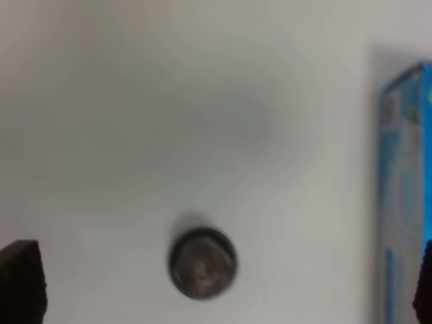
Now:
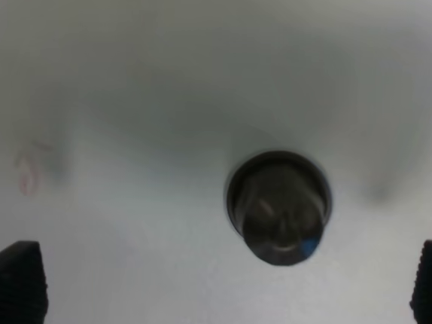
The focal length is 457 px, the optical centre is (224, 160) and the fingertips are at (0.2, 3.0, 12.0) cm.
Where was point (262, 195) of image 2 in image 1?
[190, 251]
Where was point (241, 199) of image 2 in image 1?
[178, 259]
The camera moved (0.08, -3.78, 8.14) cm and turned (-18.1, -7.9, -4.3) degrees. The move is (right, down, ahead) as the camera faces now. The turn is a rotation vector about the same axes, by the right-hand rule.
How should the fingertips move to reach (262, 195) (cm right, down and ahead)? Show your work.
Match in image 1: (190, 251)
Lens distortion: small
Without the rotation = (190, 251) rotated by (18.1, 7.9, 4.3) degrees = (252, 105)
Shift in y = 105 - 195 = -90 px
Pixels from centre = 105 - 160 = -55 px
Depth = (focal length · move down - pixels from centre · move ahead) / shift = (457 · (-3.78) - (-55) · 8.14) / (-90) = (-1727.46 - (-447.7)) / (-90) = -1279.76 / (-90) = 14.2 cm
Right of the camera = (x - centre x) · depth / focal length = (262 - 224) · 14.2 / 457 = 1.2 cm
Down from the camera = (y - centre y) · depth / focal length = (195 - 160) · 14.2 / 457 = 1.1 cm
Offset = (right, down, depth) - fingertips = (1.2, 1.1, 14.2) - (0.2, 3.0, 12.0) = (1.0, -1.9, 2.2) cm
Between the fingers? no
